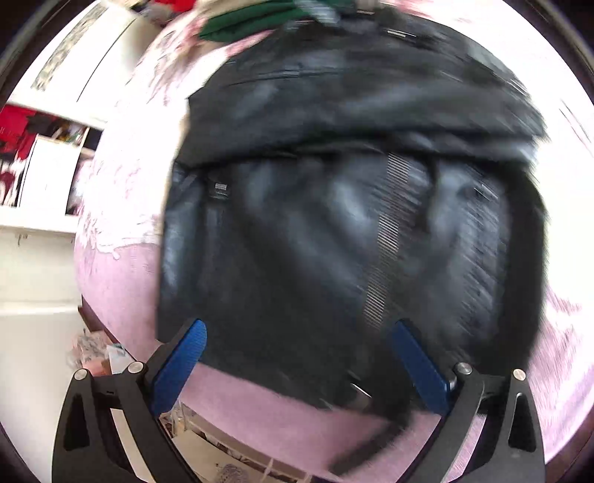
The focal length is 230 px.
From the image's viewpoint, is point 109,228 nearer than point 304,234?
No

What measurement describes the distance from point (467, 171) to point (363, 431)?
0.292m

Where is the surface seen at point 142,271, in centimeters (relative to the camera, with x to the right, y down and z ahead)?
(-28.6, 3.7, 34.4)

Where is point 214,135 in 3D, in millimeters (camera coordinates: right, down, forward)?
(-108, -148, 251)

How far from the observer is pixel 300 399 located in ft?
0.718

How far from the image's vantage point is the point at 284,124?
0.701 feet

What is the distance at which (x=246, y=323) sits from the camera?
0.242 m

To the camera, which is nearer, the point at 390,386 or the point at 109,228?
the point at 390,386

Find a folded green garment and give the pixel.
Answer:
(252, 22)

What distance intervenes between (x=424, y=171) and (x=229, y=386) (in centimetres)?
34.3

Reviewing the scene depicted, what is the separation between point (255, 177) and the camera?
0.243 meters

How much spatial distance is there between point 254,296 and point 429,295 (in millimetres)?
175

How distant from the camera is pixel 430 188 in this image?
176 millimetres

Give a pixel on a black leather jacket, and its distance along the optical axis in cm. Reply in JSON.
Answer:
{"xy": [334, 222], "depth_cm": 20.8}

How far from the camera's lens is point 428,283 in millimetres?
174

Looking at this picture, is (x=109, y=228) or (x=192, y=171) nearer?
(x=192, y=171)

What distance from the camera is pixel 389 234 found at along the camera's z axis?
0.190 m

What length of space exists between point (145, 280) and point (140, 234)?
0.087 meters

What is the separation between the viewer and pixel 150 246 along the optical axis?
334 millimetres
